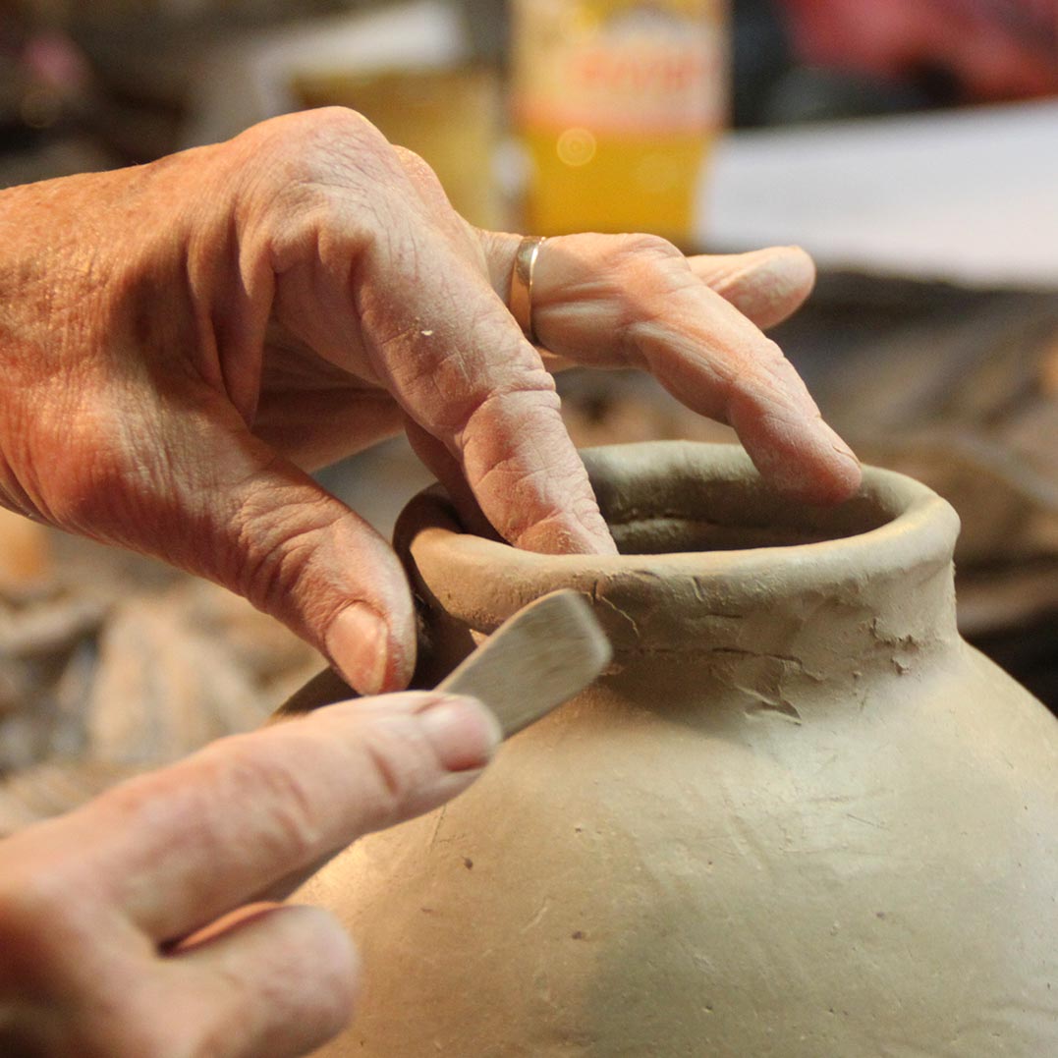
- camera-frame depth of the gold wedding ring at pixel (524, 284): 447 mm.
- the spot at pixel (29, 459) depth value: 424 mm.
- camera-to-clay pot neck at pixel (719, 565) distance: 359 mm.
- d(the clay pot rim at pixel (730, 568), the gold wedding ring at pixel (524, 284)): 111 mm.
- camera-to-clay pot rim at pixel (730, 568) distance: 359 mm.
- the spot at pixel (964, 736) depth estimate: 379 mm.
